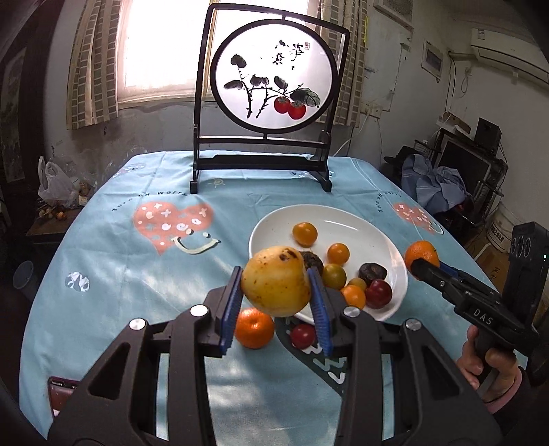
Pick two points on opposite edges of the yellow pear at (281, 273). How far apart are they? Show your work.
Physical size ≈ 3.8 cm
Edge pixels: (264, 313), (293, 247)
Size in pixels = sqrt((293 - 264)^2 + (313 - 247)^2) = 72 px
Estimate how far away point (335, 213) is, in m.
0.406
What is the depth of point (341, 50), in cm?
40.0
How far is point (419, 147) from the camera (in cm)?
124.6
